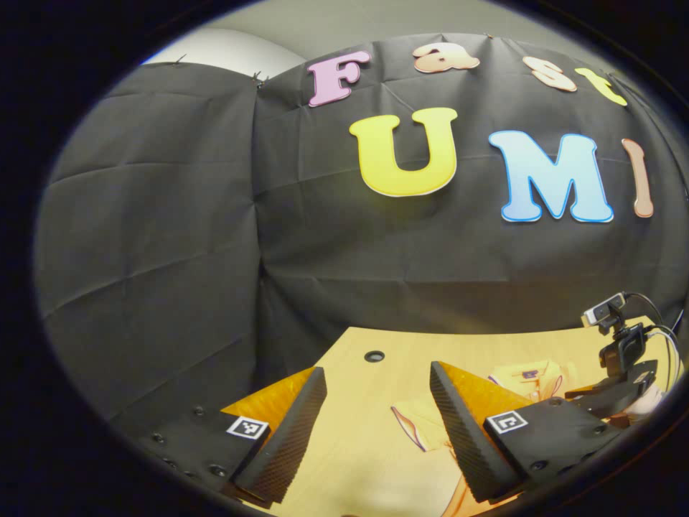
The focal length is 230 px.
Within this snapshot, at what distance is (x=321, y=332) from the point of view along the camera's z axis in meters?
0.899

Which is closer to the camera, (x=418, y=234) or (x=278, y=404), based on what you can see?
(x=278, y=404)

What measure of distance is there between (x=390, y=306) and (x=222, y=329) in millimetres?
646

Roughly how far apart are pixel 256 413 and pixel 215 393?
0.883 m

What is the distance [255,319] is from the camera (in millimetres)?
925

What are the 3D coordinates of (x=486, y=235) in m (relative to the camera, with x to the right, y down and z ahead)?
(0.415, -0.078, 0.577)

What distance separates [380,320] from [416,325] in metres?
0.131

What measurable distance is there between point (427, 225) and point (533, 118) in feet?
2.016

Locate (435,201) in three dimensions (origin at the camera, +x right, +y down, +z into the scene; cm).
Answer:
(27.6, -20.3, 65.0)

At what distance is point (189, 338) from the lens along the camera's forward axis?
627 millimetres

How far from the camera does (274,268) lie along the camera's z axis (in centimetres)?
97.5

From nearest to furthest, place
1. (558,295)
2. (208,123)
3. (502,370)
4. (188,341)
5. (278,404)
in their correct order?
1. (278,404)
2. (502,370)
3. (558,295)
4. (188,341)
5. (208,123)

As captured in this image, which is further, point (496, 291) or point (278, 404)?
point (496, 291)

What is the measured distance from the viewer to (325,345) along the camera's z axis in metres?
0.904

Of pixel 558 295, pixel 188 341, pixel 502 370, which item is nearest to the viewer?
pixel 502 370

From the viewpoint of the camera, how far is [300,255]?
903 millimetres

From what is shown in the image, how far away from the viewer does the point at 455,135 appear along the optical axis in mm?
590

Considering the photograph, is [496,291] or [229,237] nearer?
[496,291]

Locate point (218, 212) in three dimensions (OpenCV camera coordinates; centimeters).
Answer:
(-52.8, -21.2, 83.4)

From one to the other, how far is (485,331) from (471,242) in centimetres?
32.7

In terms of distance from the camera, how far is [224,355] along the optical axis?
73.4 centimetres

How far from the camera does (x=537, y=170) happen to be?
46.4 cm

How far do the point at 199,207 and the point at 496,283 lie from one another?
1.083 meters
